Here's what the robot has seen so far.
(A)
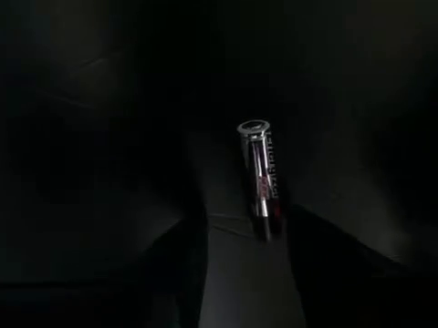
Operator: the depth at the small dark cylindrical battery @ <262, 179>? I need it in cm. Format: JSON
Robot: {"result_cm": 9.8}
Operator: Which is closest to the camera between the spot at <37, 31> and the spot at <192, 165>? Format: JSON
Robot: {"result": "spot at <37, 31>"}
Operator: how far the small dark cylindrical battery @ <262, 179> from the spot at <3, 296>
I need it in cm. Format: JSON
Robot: {"result_cm": 7.6}
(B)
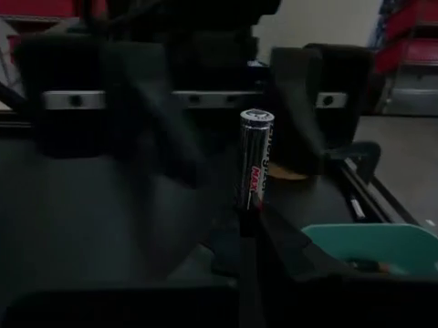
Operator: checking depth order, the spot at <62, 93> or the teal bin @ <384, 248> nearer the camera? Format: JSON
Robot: {"result": "spot at <62, 93>"}
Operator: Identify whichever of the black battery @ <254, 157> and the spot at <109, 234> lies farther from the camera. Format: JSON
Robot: {"result": "spot at <109, 234>"}
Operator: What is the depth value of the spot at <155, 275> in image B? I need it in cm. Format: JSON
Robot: {"result_cm": 31.1}
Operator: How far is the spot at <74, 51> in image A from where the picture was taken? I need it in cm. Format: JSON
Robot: {"result_cm": 7.7}
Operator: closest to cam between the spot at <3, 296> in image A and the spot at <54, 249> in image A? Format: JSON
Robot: {"result": "spot at <3, 296> in image A"}
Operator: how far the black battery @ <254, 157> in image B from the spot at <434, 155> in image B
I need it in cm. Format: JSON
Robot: {"result_cm": 278.8}
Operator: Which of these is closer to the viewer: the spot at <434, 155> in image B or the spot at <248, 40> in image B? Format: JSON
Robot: {"result": "spot at <248, 40> in image B"}
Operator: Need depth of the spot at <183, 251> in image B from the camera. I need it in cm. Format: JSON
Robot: {"result_cm": 34.2}
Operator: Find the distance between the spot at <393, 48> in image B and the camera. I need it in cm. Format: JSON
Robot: {"result_cm": 271.3}
